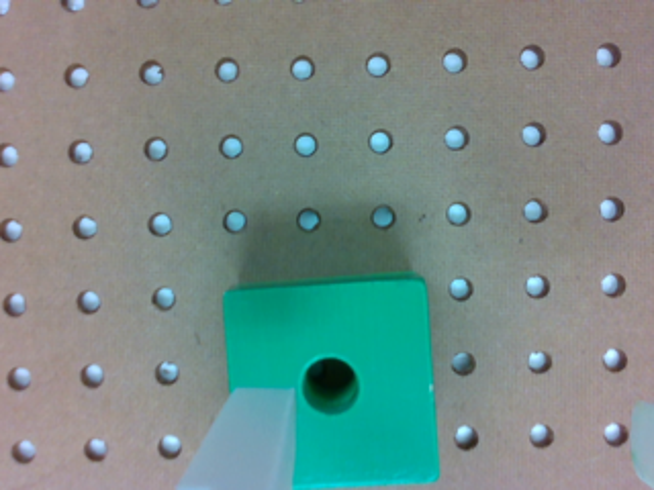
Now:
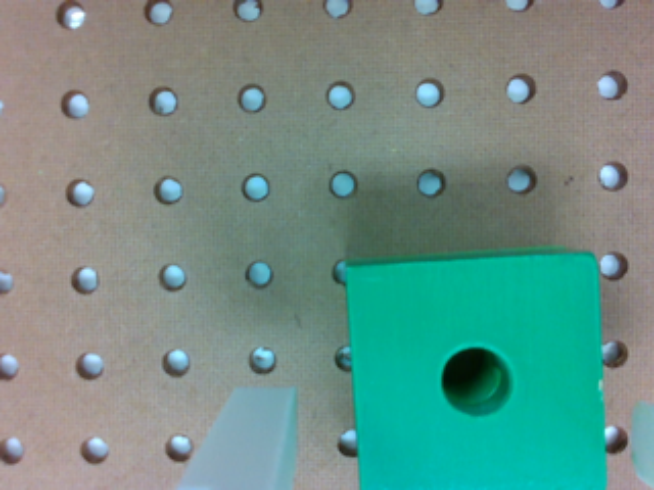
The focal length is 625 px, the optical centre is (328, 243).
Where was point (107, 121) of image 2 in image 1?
[33, 169]
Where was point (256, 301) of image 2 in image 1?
[161, 321]
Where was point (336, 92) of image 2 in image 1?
[228, 144]
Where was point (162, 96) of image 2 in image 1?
[80, 147]
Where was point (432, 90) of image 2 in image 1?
[309, 142]
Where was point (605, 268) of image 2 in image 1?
[455, 290]
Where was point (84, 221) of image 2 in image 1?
[14, 254]
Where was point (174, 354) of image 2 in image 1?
[91, 368]
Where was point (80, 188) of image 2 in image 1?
[11, 226]
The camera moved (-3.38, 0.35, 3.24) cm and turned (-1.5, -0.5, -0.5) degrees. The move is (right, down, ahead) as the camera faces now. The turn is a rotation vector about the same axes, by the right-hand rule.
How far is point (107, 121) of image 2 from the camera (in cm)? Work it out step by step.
Match in image 1: (33, 169)
Lens distortion: small
Corrected for the turn = (33, 169) rotated by (1.5, 0.5, 0.5) degrees = (39, 150)
Shift in x = 39 - 107 = -68 px
Pixels from centre = 39 - 328 = -289 px
Depth = (focal length * move right - pixels from centre * move ahead) / shift = (625 * (-3.38) - (-289) * 3.24) / (-68) = (-2112.5 - (-936.36)) / (-68) = -1176.14 / (-68) = 17.3 cm
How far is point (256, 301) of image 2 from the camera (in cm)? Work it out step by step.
Match in image 1: (161, 321)
Lens distortion: small
Corrected for the turn = (161, 321) rotated by (1.5, 0.5, 0.5) degrees = (167, 303)
Shift in x = 167 - 256 = -89 px
Pixels from centre = 167 - 328 = -161 px
Depth = (focal length * move right - pixels from centre * move ahead) / shift = (625 * (-3.38) - (-161) * 3.24) / (-89) = (-2112.5 - (-521.64)) / (-89) = -1590.86 / (-89) = 17.9 cm
